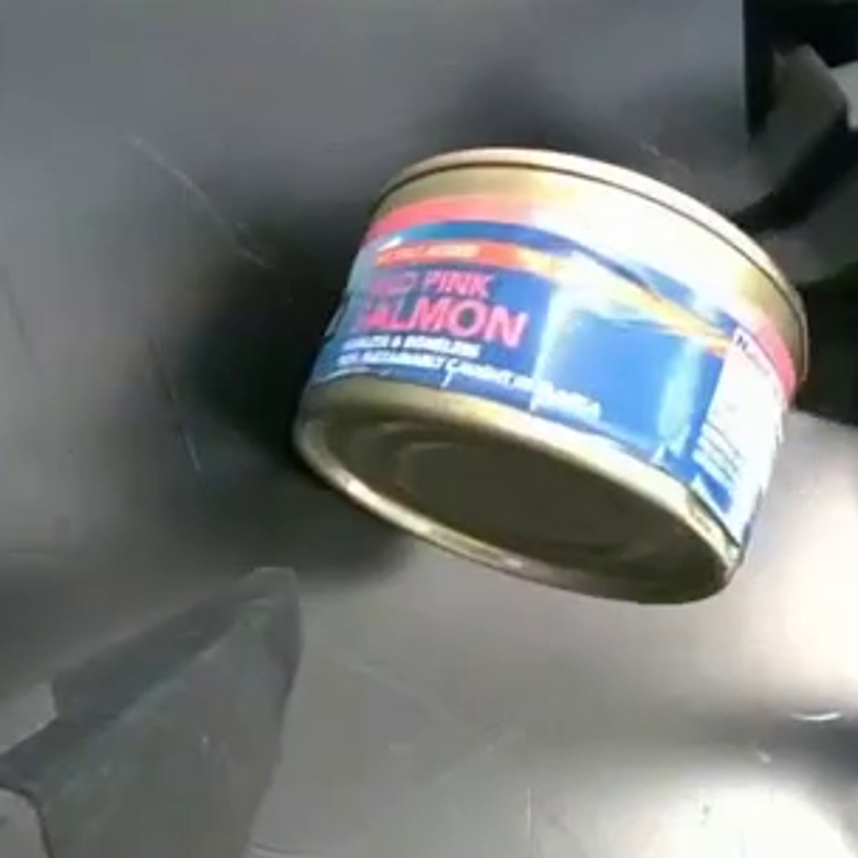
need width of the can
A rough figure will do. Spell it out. Seventy-three millimetres.
